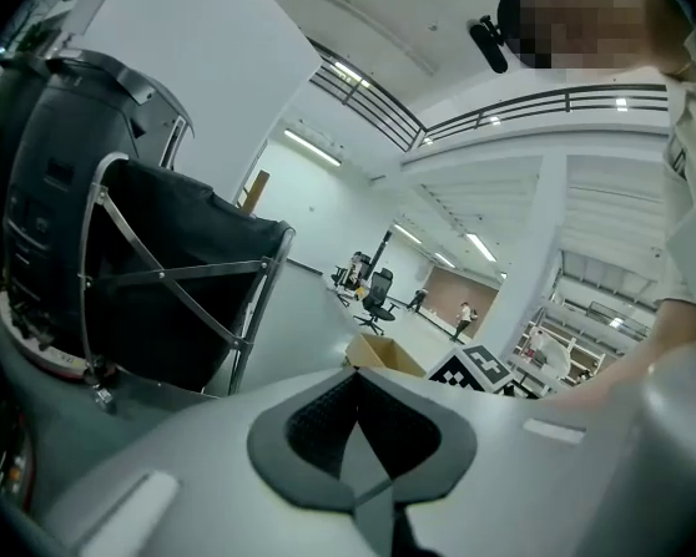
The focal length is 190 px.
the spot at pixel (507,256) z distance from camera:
3.71 m.
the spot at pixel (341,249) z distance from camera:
4.30 m.
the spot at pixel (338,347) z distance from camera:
1.70 m.
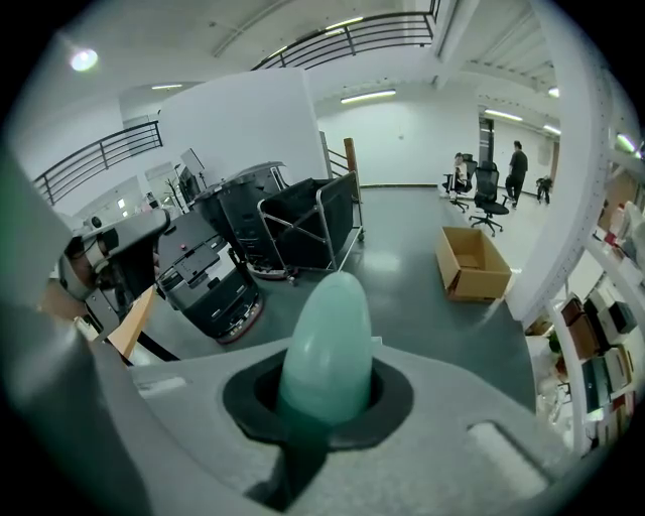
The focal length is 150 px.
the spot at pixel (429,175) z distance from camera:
3.00 m.
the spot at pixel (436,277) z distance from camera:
1.11 m.
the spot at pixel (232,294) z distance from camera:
0.99 m.
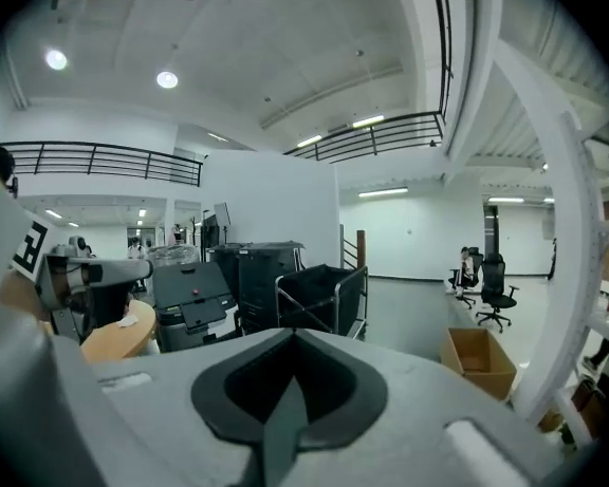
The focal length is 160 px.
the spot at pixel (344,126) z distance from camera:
5.38 m.
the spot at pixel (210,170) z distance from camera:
3.43 m.
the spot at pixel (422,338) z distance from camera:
1.37 m.
